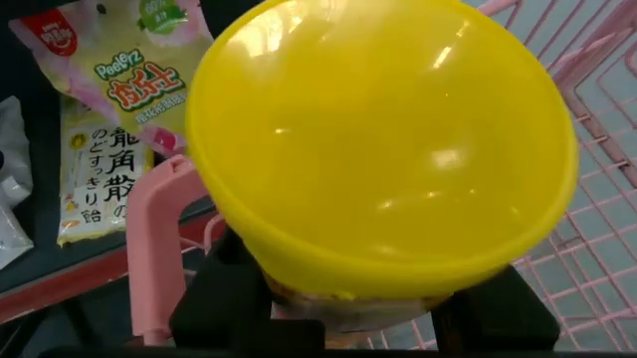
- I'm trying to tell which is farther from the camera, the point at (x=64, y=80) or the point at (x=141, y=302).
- The point at (x=64, y=80).
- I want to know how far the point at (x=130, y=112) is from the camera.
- ~33.8 centimeters.
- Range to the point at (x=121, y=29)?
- ~28.1 centimeters.
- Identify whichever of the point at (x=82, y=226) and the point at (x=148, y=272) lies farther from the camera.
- The point at (x=82, y=226).
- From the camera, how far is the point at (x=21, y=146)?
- ~48.7 centimeters.
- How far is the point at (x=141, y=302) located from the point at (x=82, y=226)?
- ~33.7 centimeters.
